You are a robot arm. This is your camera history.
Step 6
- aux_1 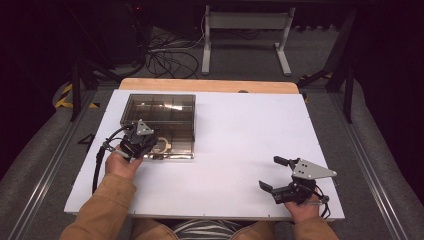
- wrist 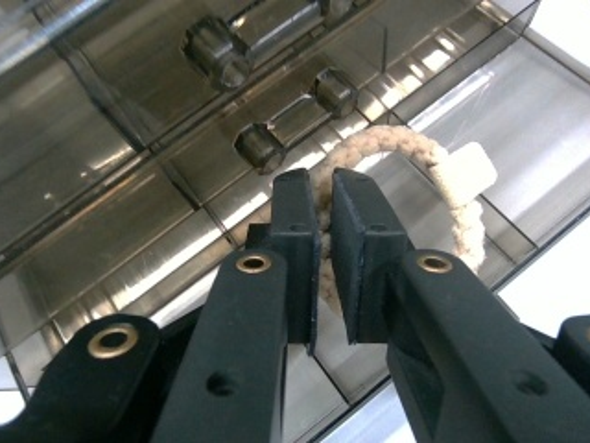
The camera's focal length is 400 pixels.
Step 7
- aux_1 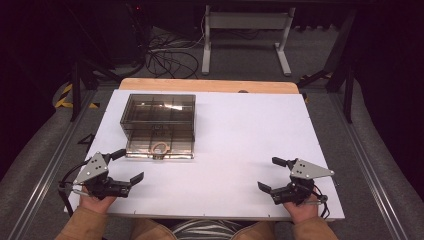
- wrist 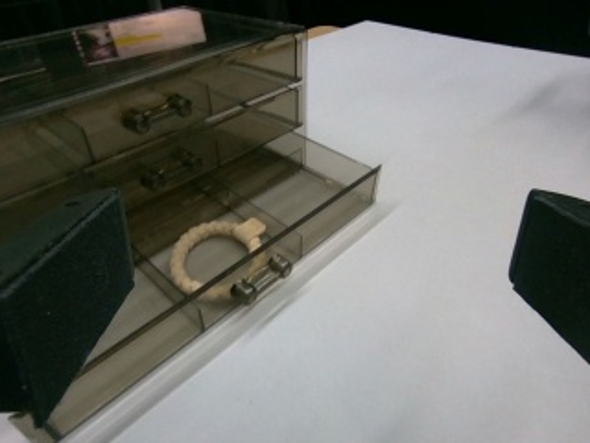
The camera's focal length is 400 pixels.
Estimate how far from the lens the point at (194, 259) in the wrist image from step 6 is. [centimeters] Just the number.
14.2

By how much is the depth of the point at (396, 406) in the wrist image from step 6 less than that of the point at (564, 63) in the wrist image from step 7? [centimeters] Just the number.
38.5

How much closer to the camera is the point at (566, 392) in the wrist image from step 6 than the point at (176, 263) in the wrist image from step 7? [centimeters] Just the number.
17.8

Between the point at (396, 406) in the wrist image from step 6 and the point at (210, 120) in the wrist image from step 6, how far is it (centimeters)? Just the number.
10.4

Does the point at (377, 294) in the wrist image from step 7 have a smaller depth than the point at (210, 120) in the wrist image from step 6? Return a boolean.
false

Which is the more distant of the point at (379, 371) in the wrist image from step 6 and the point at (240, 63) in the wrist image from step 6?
point at (379, 371) in the wrist image from step 6

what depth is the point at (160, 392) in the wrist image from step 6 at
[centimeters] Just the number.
6.0

